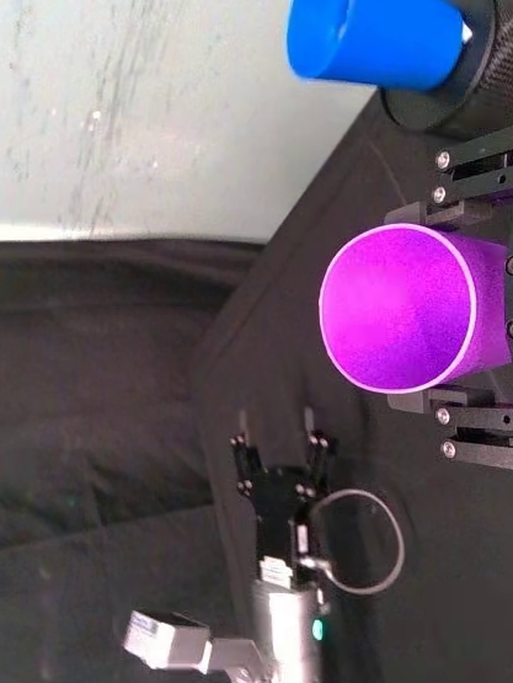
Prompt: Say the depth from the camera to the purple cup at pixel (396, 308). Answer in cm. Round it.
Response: 18

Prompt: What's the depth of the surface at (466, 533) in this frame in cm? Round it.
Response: 39

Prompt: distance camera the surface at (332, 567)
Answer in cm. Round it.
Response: 54

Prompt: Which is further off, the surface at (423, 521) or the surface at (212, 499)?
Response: surface at (212, 499)

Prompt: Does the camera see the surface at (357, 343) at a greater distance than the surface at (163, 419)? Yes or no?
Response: No

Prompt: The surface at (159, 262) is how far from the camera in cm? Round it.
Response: 99

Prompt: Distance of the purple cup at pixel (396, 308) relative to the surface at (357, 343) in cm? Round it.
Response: 2

